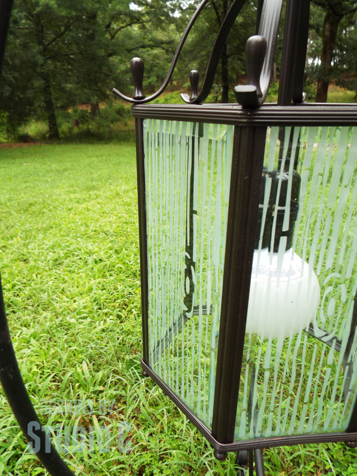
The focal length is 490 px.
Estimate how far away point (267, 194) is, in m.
0.351
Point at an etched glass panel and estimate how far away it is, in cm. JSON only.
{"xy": [186, 252], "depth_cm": 43.2}
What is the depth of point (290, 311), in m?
0.380
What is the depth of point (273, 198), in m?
0.355
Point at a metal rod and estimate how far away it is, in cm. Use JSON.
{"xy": [238, 274], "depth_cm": 35.7}
